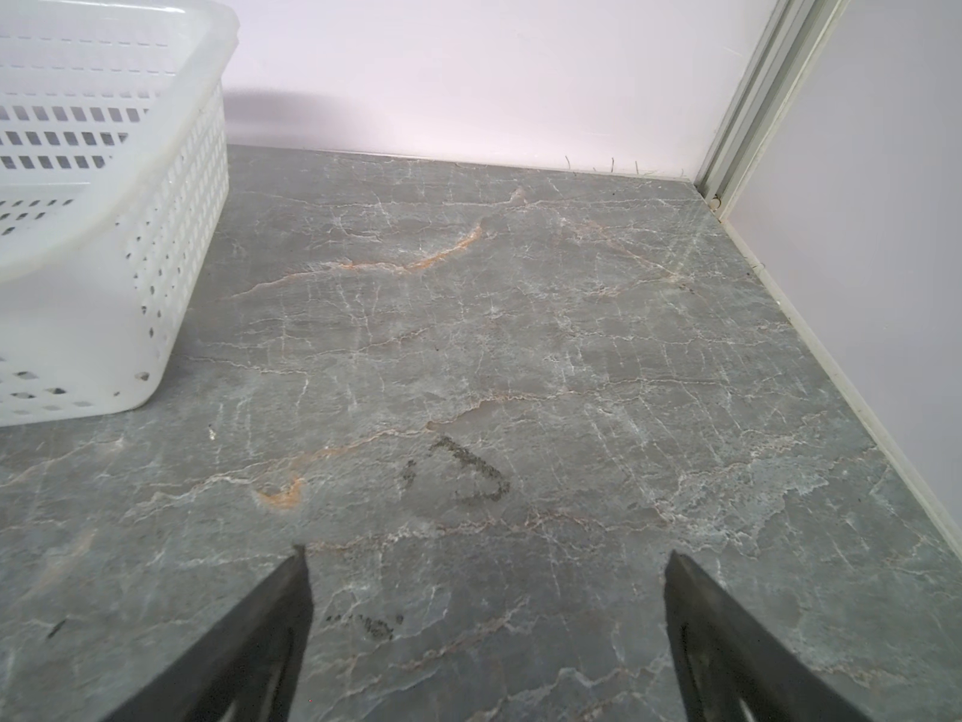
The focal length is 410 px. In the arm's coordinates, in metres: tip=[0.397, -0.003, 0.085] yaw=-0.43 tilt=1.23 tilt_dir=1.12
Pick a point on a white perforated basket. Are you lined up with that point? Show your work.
White perforated basket: at (65, 163)
Going straight down, the gripper lands at: (469, 642)
Gap right in the picture ≈ -0.287 m
Gap up in the picture ≈ 0.252 m
Picture right, in the arm's axes = (cos(yaw), sin(yaw)) = (cos(-0.43), sin(-0.43)) = (0.909, -0.417)
Picture up, in the arm's axes = (-sin(yaw), cos(yaw)) = (0.417, 0.909)
Move = gap right × picture right + gap up × picture up = -0.287 × (0.909, -0.417) + 0.252 × (0.417, 0.909) = (-0.156, 0.349) m
Target = tip + move = (0.397, -0.003) + (-0.156, 0.349) = (0.241, 0.346) m
Distance to move = √((-0.156)² + 0.349²) = 0.382 m
Lined up (within 0.02 m)? 0.382 ≥ 0.02, so no
